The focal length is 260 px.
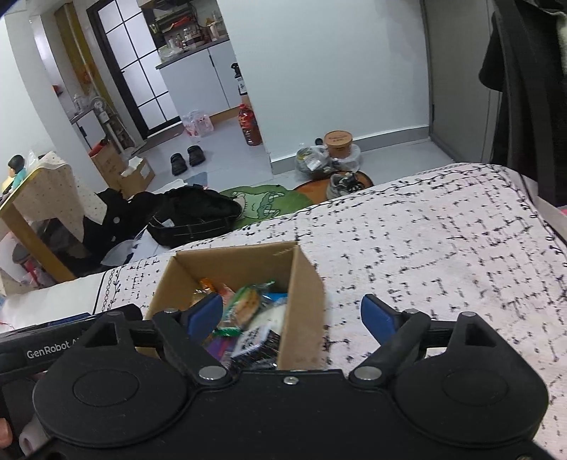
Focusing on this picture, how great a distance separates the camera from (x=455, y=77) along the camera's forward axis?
86.1 cm

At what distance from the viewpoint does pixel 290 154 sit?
1.337m

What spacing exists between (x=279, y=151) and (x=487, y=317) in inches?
49.61

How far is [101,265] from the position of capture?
110.4 cm

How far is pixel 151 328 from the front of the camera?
0.079 metres

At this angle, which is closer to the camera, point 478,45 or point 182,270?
point 182,270

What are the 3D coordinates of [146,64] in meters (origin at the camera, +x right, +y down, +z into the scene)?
(-1.545, -1.791, 2.082)

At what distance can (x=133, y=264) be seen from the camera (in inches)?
17.02

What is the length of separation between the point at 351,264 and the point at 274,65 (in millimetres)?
1069

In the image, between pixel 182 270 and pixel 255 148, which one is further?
pixel 255 148

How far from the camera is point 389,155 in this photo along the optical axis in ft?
4.174

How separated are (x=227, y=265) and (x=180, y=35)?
2612mm

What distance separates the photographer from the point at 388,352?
2.56 inches

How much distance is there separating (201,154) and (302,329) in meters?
1.759

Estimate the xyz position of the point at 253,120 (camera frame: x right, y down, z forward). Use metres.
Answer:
(-0.240, -0.696, 1.535)

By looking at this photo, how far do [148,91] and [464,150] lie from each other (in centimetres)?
295.7

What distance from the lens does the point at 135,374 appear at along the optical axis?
1.90 inches

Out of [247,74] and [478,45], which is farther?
[247,74]

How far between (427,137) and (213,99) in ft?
5.933

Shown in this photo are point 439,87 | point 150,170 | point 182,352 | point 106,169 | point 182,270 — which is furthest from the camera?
point 150,170

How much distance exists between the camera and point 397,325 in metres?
0.093

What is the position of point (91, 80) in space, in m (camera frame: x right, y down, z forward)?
(-2.196, -1.665, 1.904)

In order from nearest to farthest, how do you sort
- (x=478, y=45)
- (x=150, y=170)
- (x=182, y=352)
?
(x=182, y=352) → (x=478, y=45) → (x=150, y=170)
